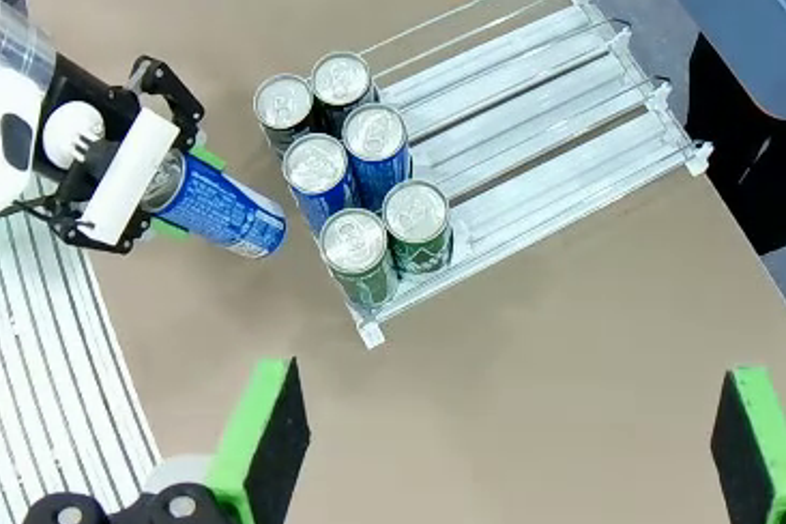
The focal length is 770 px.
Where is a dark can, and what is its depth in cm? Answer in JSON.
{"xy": [314, 159], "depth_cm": 60.0}
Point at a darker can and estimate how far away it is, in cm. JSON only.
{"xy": [376, 136], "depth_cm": 61.1}
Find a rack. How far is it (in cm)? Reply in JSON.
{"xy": [537, 125], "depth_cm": 77.3}
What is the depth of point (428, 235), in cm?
58.3
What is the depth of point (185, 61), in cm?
79.2
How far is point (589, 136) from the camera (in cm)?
77.5
